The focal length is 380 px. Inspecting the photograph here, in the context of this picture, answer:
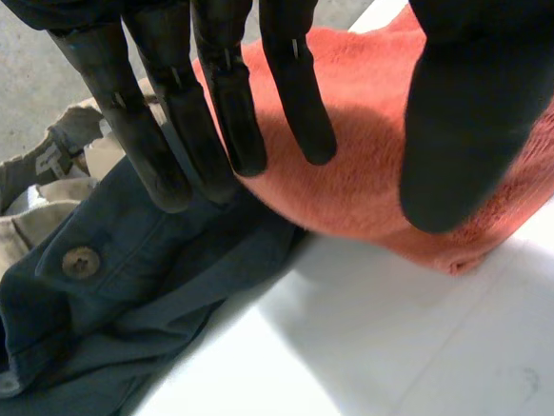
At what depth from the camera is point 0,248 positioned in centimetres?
22.6

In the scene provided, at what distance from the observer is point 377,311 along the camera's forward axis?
153 millimetres

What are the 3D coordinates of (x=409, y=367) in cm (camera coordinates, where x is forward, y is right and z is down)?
(12.5, 4.5, 5.5)

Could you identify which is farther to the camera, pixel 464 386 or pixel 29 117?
pixel 29 117

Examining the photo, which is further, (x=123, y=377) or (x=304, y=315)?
(x=123, y=377)

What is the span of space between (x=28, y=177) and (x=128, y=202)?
0.740ft

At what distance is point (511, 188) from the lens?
0.13 m

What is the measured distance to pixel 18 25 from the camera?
1.701 feet

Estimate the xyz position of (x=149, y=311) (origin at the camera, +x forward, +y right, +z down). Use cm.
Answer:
(22.0, -7.5, 6.2)

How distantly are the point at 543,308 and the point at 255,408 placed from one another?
12.2 centimetres

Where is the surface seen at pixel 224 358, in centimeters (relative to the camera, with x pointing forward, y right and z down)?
(21.1, -3.0, 8.6)

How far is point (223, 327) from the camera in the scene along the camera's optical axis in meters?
0.23

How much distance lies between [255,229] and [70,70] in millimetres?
489

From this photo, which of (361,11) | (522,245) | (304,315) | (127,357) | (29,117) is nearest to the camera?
(522,245)

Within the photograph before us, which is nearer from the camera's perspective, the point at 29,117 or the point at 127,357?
the point at 127,357

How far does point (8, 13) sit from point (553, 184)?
653 mm

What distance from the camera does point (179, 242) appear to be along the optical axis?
201 millimetres

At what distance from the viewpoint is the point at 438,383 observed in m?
0.11

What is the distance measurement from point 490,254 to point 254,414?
12.0cm

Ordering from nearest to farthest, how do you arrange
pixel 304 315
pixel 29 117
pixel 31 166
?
pixel 304 315
pixel 31 166
pixel 29 117

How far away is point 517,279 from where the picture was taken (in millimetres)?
120

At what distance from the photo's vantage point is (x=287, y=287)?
21.3 cm

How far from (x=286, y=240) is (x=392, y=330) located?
0.09m
